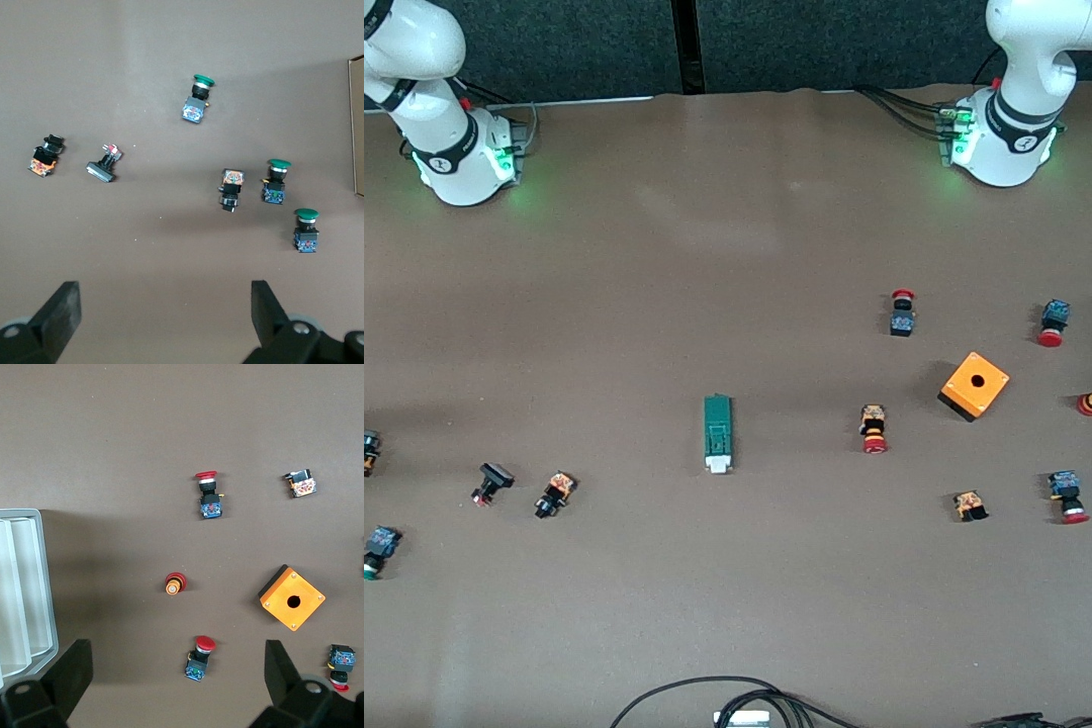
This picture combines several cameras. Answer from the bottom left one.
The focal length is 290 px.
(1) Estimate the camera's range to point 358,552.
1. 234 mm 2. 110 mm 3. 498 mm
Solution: 3
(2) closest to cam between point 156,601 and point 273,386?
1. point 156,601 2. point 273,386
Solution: 2
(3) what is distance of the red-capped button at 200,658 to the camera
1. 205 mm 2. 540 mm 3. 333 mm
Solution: 2
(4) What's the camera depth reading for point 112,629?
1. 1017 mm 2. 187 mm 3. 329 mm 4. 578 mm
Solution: 4
